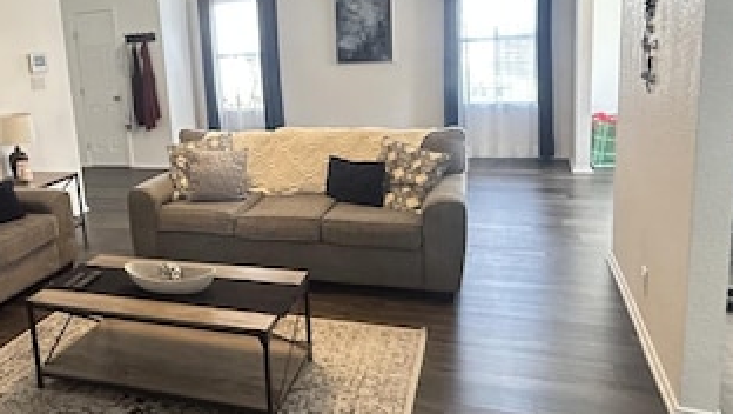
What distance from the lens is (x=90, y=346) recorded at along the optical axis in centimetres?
295

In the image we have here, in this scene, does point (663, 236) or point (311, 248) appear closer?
point (663, 236)

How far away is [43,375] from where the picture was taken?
2.76 m

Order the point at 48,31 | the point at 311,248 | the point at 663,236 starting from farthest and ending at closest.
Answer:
the point at 48,31
the point at 311,248
the point at 663,236

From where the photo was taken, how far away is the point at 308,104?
7568mm

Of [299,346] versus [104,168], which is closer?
[299,346]

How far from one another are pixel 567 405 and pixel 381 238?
131cm

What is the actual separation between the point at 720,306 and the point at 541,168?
4275 mm

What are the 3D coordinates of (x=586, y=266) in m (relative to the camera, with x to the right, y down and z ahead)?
(1.31, 0.35, 4.30)

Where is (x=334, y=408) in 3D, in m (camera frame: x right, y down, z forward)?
(-0.16, 0.85, 2.76)

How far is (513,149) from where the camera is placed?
7.28 m

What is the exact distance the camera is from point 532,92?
23.2ft

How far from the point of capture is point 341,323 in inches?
139

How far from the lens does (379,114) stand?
7441mm

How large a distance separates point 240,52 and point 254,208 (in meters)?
4.05

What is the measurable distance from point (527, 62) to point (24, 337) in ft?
18.6

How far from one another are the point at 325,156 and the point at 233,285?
172cm

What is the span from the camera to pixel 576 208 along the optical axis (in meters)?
5.51

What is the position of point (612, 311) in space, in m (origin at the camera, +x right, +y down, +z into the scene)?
(1.25, 0.53, 3.72)

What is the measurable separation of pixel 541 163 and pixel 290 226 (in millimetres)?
3924

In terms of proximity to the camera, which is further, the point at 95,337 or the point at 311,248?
the point at 311,248

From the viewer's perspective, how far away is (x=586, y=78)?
649cm

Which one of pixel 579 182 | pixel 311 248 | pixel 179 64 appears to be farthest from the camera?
pixel 179 64
